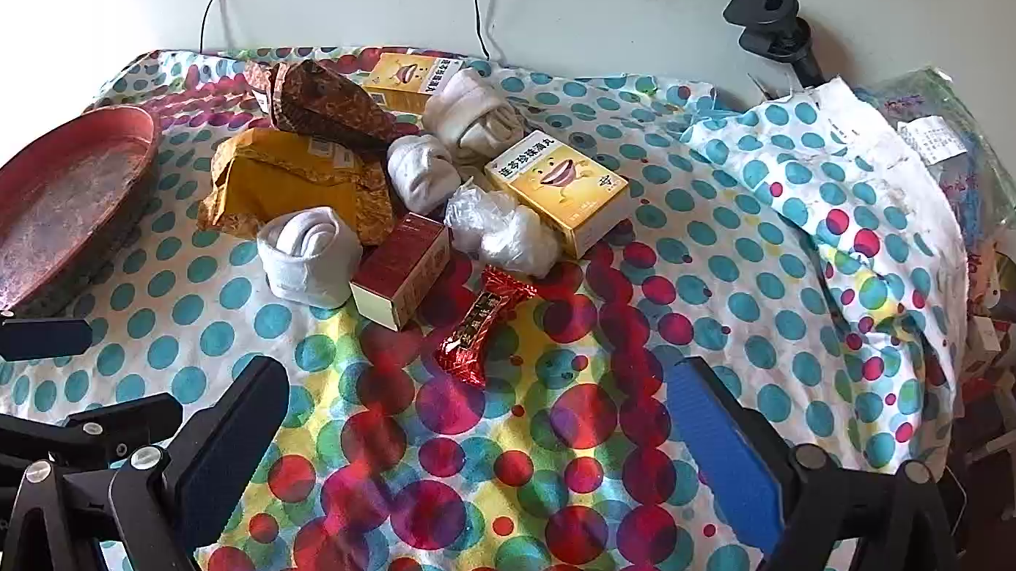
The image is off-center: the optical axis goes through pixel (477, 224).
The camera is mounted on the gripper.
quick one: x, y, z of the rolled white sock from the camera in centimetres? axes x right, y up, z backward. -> -8.8, -1.3, -22.3
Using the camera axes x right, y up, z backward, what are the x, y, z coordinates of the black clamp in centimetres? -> 25.1, 17.7, -29.9
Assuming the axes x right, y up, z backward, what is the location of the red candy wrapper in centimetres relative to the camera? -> 0.3, -4.7, -22.4
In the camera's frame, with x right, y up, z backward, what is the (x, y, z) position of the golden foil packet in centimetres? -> -12.5, 3.3, -28.6
